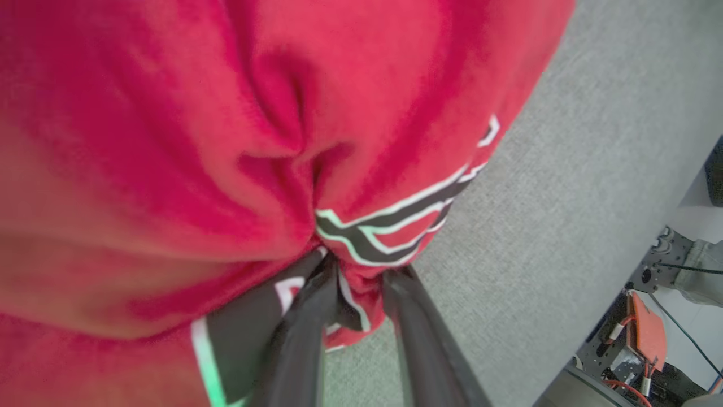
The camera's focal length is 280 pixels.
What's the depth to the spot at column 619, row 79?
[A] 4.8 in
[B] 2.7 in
A
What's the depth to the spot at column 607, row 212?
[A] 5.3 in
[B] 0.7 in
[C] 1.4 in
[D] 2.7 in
A
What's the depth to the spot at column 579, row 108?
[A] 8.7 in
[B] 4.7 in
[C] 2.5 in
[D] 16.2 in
B
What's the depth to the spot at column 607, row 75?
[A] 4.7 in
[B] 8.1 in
A
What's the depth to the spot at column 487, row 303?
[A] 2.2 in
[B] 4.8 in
B
